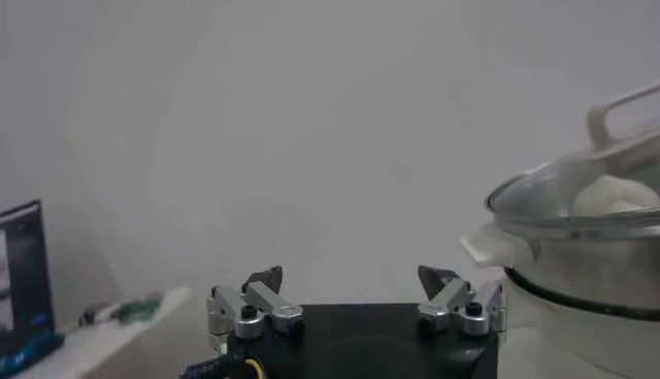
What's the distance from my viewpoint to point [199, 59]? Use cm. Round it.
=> 66 cm
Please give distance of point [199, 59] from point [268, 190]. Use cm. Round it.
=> 29 cm
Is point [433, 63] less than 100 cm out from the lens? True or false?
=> True
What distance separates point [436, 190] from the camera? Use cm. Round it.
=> 63 cm
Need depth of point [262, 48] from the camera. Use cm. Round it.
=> 65 cm
